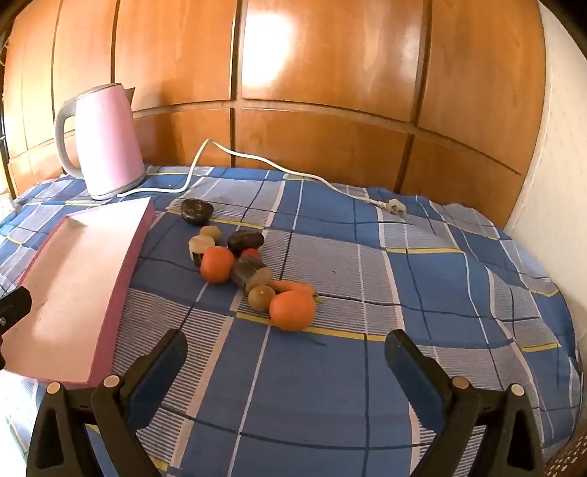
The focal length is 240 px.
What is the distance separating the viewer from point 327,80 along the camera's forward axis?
1.333 feet

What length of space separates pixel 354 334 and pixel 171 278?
20.2cm

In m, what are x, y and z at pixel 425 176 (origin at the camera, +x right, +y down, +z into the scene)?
(0.304, -0.148, 0.485)

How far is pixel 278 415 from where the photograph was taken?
0.456 feet

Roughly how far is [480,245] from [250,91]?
57.1cm

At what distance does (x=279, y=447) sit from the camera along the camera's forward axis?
0.385 feet

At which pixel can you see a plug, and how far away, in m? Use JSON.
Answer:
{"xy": [394, 207], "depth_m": 0.403}

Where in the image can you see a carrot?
(291, 286)

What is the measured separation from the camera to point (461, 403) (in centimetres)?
4.6

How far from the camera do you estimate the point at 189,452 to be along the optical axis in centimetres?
10.2

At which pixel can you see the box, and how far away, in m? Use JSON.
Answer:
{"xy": [131, 256], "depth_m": 0.227}

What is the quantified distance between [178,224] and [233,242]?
112 millimetres

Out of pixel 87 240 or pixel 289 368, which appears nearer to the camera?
pixel 289 368

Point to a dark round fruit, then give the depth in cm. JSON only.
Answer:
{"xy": [245, 240], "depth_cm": 27.8}

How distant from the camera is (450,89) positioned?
359 mm

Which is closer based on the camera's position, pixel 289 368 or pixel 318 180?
pixel 289 368

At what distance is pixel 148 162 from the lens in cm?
54.8

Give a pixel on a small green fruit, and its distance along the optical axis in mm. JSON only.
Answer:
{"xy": [262, 297], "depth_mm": 212}

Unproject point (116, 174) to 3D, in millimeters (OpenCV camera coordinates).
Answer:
(-352, -139, 377)

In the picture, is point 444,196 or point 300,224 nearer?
point 300,224

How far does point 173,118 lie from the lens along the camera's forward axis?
0.480 metres

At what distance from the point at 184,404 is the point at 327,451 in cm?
10.9
